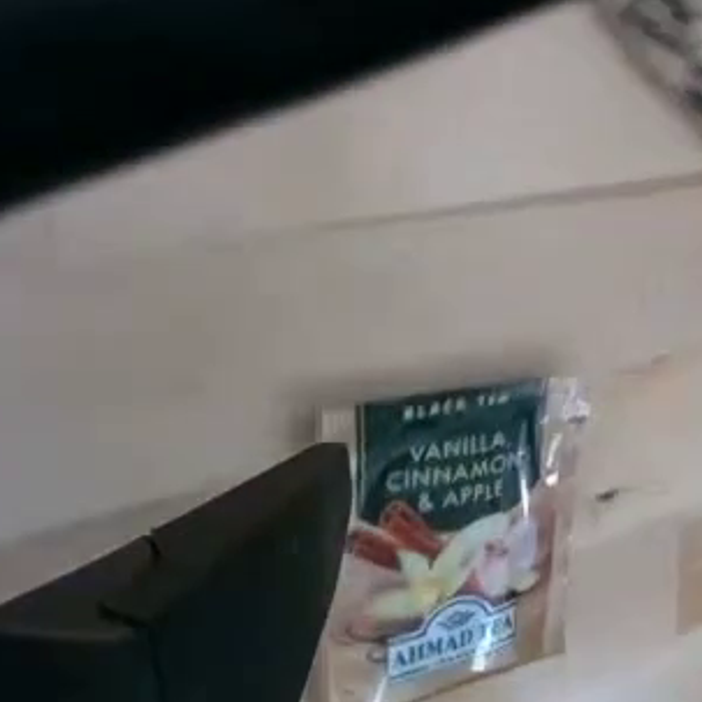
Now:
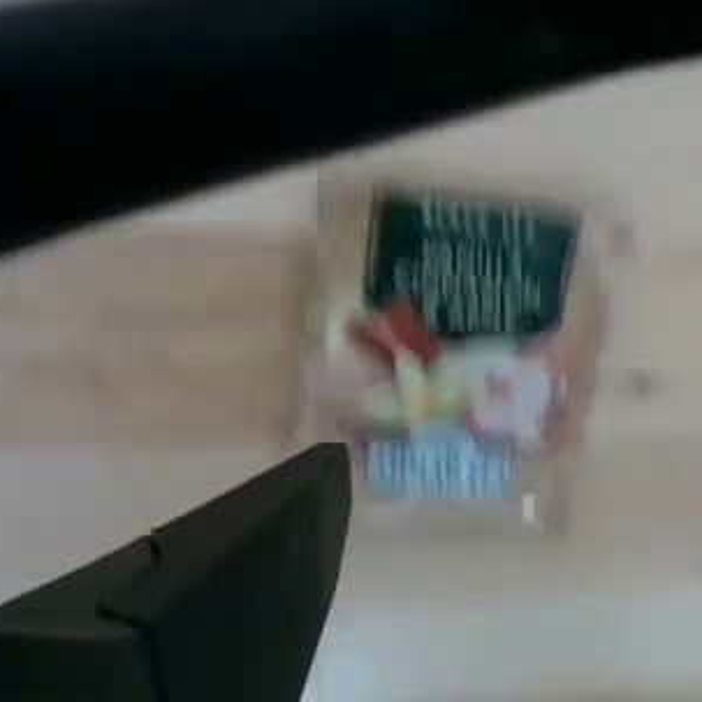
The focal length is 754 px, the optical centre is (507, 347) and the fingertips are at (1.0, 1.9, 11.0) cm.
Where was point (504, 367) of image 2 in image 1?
[497, 532]
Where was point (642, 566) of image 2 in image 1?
[629, 643]
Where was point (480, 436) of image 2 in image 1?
[485, 597]
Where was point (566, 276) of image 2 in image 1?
[539, 436]
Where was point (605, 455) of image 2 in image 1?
[589, 566]
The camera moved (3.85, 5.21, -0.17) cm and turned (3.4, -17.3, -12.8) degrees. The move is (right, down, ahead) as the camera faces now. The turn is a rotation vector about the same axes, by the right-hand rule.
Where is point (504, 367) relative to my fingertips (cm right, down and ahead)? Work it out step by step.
Match in image 1: (497, 532)
Lens distortion: small
Corrected for the turn = (497, 532) rotated by (-3.4, 17.3, 12.8) degrees = (682, 606)
Shift in y = 606 − 367 = 239 px
Pixels from centre = 606 − 347 = 259 px
Depth = (focal length × move down − pixels from centre × move ahead) ÷ shift = (754 × 5.21 − 259 × (-0.17)) ÷ 239 = (3928.34 − (-44.03)) ÷ 239 = 3972.37 ÷ 239 = 16.6 cm
Right of the camera = (x − centre x) × depth ÷ focal length = (504 − 507) × 16.6 ÷ 754 = -0.1 cm
Down from the camera = (y − centre y) × depth ÷ focal length = (367 − 347) × 16.6 ÷ 754 = 0.4 cm
From the fingertips = (right, down, depth) − fingertips = (-0.1, 0.4, 16.6) − (1.0, 1.9, 11.0) = (-1.1, -1.5, 5.6) cm
Is that point where the fingertips would close? no
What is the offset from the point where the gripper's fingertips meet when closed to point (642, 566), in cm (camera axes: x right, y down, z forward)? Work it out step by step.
Match in image 1: (629, 643)
Lens distortion: small
Corrected for the turn = (629, 643) rotated by (-3.4, 17.3, 12.8) degrees = (802, 774)
Shift in y = 774 − 566 = 208 px
Pixels from centre = 774 − 347 = 427 px
Depth = (focal length × move down − pixels from centre × move ahead) ÷ shift = (754 × 5.21 − 427 × (-0.17)) ÷ 208 = (3928.34 − (-72.59)) ÷ 208 = 4000.93 ÷ 208 = 19.2 cm
Right of the camera = (x − centre x) × depth ÷ focal length = (642 − 507) × 19.2 ÷ 754 = 3.4 cm
Down from the camera = (y − centre y) × depth ÷ focal length = (566 − 347) × 19.2 ÷ 754 = 5.6 cm
From the fingertips = (right, down, depth) − fingertips = (3.4, 5.6, 19.2) − (1.0, 1.9, 11.0) = (2.4, 3.7, 8.2) cm
Is that point where the fingertips would close? no
